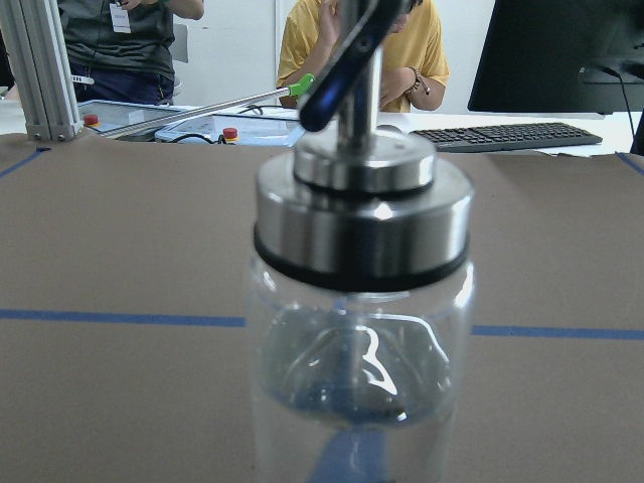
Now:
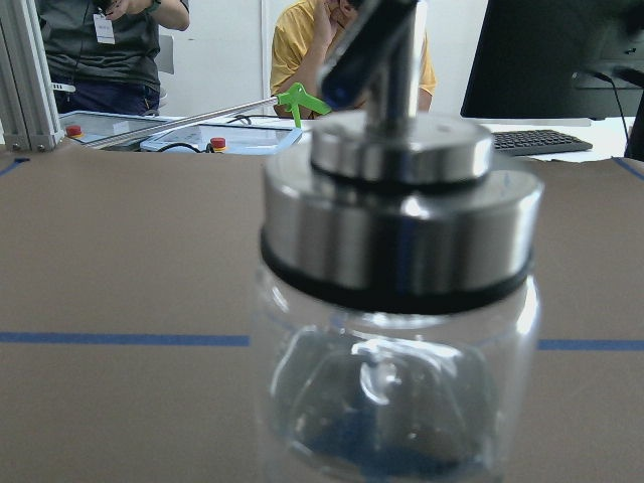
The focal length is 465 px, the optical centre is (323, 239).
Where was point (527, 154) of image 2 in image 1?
[535, 147]
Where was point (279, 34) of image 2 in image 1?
[291, 26]
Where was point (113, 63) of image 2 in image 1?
[128, 52]
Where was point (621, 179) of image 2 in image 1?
[622, 174]
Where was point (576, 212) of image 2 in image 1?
[573, 207]
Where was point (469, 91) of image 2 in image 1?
[476, 86]
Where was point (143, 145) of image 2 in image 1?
[157, 135]
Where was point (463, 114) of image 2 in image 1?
[470, 108]
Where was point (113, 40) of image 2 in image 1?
[128, 29]
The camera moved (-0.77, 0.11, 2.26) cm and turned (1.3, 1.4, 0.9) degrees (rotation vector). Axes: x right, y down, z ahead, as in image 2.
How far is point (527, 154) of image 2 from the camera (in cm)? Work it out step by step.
Same point in image 1: (535, 147)
Lens distortion: small
Corrected for the turn = (535, 147) rotated by (-1.3, -1.4, -0.9) degrees = (519, 156)
Shift in x = 519 - 527 = -8 px, too small to triangulate
Estimated depth ≈ 104.7 cm
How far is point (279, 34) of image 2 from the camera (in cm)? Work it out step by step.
Same point in image 1: (291, 26)
Lens distortion: small
Corrected for the turn = (291, 26) rotated by (-1.3, -1.4, -0.9) degrees = (277, 39)
Shift in y = 39 - 34 = 5 px, too small to triangulate
Estimated depth ≈ 128.8 cm
